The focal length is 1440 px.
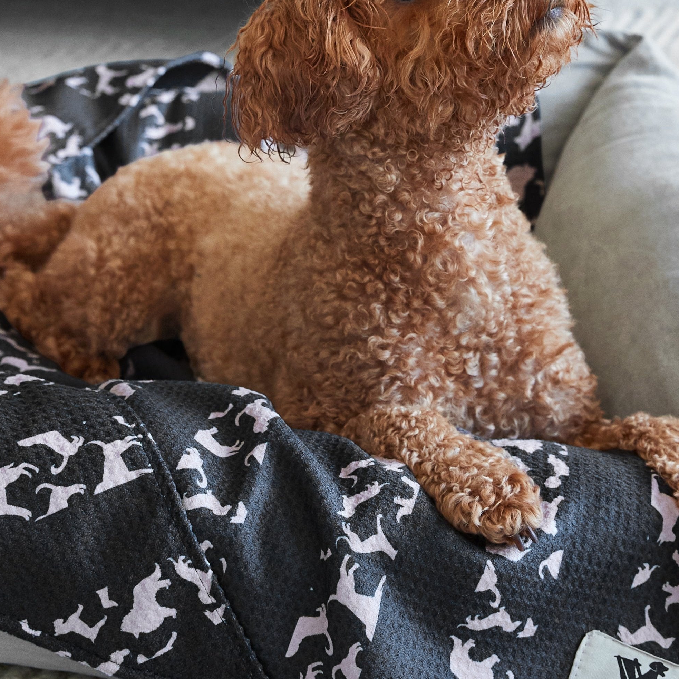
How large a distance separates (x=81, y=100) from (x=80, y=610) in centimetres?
84

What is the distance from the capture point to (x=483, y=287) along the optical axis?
3.55 ft

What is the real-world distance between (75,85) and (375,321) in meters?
0.75

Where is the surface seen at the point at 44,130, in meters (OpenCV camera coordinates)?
(-0.33, -0.23, 1.60)

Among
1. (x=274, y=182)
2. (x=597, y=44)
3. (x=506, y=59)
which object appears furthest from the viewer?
(x=597, y=44)

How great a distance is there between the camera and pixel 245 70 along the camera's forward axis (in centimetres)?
100

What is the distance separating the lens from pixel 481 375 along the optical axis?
43.8 inches

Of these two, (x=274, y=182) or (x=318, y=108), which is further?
(x=274, y=182)

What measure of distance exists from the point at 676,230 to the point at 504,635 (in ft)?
1.45

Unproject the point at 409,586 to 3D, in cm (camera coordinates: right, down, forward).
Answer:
(5, 17, 97)

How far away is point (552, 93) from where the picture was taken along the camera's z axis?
1.63 metres

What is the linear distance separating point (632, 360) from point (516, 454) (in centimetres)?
22

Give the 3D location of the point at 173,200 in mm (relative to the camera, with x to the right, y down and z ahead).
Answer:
(-159, -133, 1365)

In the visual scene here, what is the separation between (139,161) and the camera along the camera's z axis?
57.6 inches

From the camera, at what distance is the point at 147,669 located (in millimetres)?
991

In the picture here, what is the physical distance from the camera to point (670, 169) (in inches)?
53.0

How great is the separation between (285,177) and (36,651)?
532 mm

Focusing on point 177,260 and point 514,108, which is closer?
point 514,108

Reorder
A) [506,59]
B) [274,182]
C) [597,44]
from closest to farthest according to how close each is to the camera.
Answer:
[506,59] → [274,182] → [597,44]

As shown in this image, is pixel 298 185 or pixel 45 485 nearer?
pixel 45 485

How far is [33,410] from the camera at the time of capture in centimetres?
103

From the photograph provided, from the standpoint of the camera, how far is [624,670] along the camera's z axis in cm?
98

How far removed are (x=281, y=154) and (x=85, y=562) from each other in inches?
12.9
